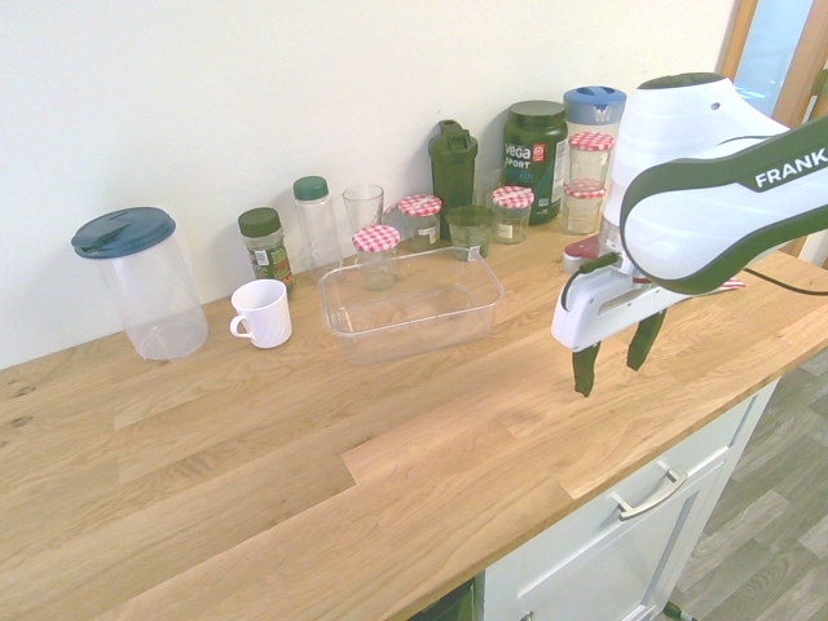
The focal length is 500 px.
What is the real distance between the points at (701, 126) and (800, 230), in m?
0.149
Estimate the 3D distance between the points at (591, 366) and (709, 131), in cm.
26.7
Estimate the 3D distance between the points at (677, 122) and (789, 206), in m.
0.147
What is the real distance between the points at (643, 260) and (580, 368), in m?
0.236
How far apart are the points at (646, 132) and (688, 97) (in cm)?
3.9
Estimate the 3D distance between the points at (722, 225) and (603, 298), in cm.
18.1
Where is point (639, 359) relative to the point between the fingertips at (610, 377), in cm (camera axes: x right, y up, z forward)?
3.8, 2.2, 0.1
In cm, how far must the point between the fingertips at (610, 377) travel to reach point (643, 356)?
4.8
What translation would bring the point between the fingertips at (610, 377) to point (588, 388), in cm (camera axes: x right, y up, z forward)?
-3.9, -0.9, -3.3
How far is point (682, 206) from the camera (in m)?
0.339
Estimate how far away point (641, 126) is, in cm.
43.1
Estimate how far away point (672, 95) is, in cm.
40.7
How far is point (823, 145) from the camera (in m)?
0.277
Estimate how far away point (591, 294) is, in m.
0.490
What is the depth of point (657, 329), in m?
0.605
